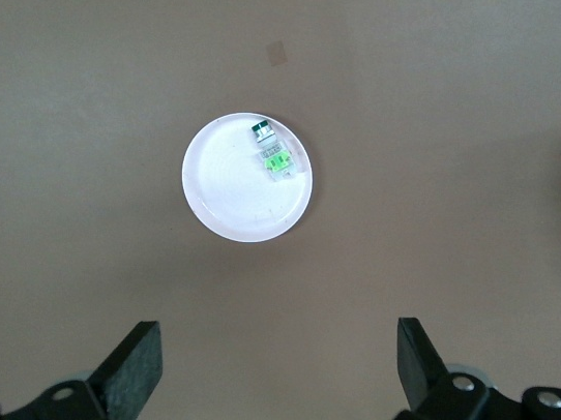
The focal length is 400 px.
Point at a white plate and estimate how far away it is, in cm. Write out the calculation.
Pixel: (234, 197)
Endpoints: (182, 177), (312, 177)
Apparent size = 312 - 182 = 130 px
Physical size ≈ 18.5 cm
Depth = focal length · physical size / apparent size = 400 · 18.5 / 130 = 56.9 cm
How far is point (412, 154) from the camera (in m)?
0.56
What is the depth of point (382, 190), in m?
0.57
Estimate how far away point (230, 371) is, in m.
0.64
